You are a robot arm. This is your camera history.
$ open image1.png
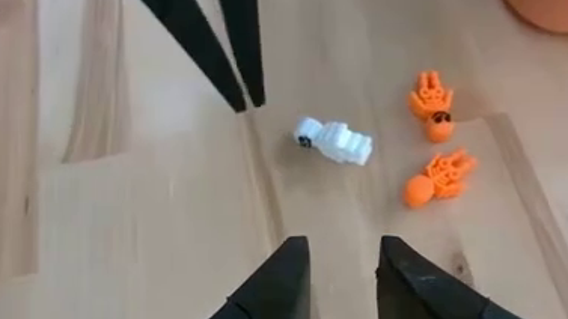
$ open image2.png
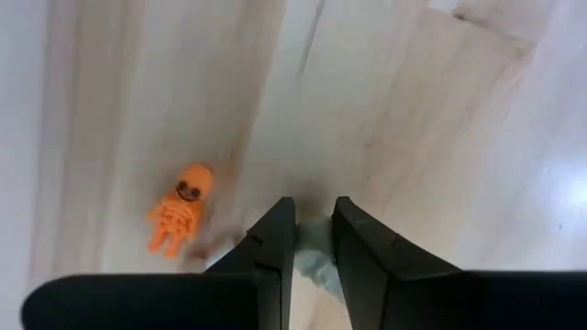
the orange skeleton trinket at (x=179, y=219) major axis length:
0.04 m
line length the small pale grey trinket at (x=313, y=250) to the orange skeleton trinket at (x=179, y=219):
0.05 m
